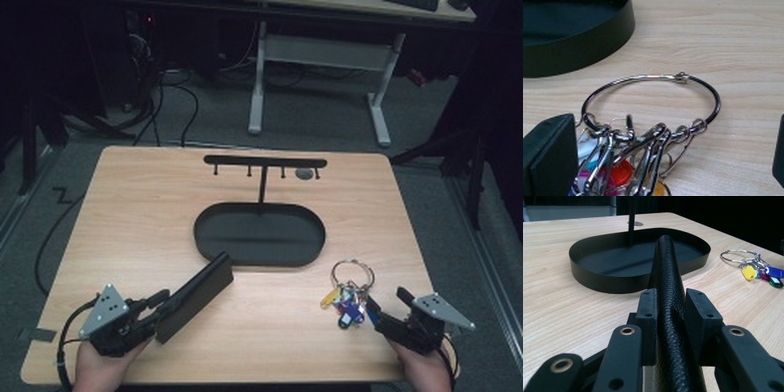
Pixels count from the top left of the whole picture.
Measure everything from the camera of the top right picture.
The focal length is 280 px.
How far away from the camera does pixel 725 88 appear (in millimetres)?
203

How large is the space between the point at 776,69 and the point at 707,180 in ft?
0.368

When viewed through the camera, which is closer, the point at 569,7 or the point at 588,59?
the point at 588,59

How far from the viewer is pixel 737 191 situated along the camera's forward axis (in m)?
0.140

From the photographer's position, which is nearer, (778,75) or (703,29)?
(778,75)

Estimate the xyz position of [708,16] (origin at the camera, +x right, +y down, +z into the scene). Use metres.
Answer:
(0.056, -0.081, 0.292)

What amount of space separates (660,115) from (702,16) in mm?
148

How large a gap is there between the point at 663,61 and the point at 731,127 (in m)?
0.089

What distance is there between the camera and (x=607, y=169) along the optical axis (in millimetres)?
143

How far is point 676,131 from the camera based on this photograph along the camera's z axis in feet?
0.479

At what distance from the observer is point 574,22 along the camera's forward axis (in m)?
0.312

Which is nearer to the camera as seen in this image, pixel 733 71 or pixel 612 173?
pixel 612 173

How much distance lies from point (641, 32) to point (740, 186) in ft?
0.609

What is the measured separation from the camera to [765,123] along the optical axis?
173 millimetres

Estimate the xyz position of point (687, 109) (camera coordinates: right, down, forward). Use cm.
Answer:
(2.3, 0.8, 19.1)

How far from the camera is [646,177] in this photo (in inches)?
5.39

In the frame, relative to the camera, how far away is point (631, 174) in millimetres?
144
